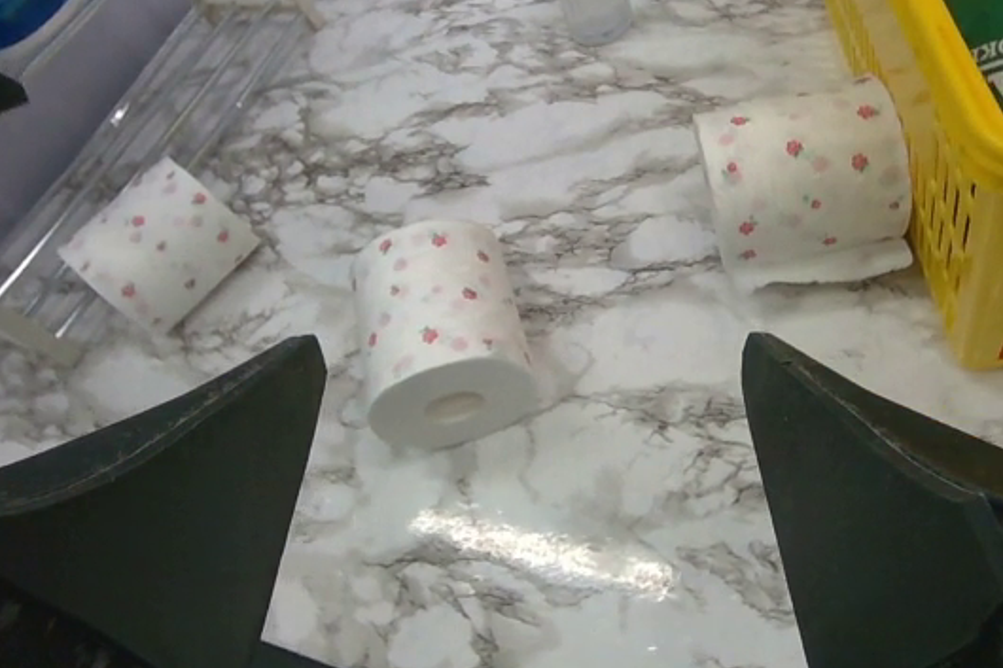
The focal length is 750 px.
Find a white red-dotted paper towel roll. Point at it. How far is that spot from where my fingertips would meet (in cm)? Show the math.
Where the fingertips would meet: at (526, 356), depth ~ 14.9 cm
White red-dotted paper towel roll: at (449, 377), depth ~ 44.3 cm
Ahead = object depth - fingertip depth = 44.3 - 14.9 = 29.4 cm
Right of the fingertips ~ -5.8 cm
Down from the fingertips ~ 5.2 cm
Total distance = sqrt(ahead**2 + right**2 + down**2) = sqrt(29.4**2 + (-5.8)**2 + 5.2**2) = 30.4 cm
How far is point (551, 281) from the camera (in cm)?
57.0
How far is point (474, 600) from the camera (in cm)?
45.1
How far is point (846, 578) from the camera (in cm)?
9.6
